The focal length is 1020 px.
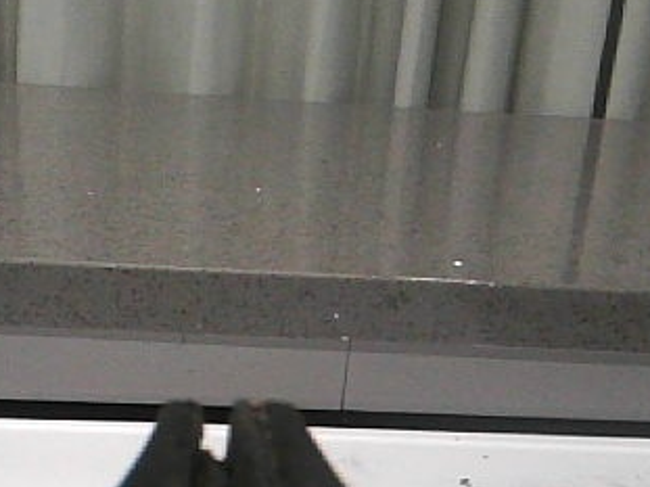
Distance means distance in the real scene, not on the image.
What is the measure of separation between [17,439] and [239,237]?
18.2 cm

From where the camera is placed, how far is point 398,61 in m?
1.211

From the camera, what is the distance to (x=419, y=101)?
1220 millimetres

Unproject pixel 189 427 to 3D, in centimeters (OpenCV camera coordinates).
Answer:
(-1.5, 2.0, 11.3)

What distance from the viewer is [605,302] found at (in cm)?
60.6

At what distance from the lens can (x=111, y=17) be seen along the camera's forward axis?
1.156 m

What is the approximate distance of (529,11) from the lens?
1.235 meters

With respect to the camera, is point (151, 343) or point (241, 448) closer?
point (241, 448)

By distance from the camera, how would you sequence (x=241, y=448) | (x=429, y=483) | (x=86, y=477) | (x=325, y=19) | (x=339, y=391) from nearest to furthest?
(x=241, y=448) < (x=86, y=477) < (x=429, y=483) < (x=339, y=391) < (x=325, y=19)

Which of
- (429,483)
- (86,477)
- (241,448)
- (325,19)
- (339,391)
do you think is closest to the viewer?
(241,448)

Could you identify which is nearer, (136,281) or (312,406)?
(136,281)

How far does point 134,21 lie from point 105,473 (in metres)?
0.750

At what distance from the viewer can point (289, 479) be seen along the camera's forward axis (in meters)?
0.100

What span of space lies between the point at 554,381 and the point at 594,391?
0.086 ft

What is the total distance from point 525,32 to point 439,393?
0.727 metres

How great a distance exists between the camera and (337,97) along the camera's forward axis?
1.206 metres

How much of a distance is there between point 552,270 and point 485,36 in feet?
2.093

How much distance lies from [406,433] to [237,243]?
0.152 meters

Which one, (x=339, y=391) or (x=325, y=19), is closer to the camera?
(x=339, y=391)

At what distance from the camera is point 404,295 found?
0.590 metres

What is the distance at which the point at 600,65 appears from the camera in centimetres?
125.5

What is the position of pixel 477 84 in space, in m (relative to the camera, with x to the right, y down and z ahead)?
(0.178, -0.187, 1.226)

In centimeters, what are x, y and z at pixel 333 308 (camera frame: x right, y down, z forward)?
(0.5, 3.7, 58.8)
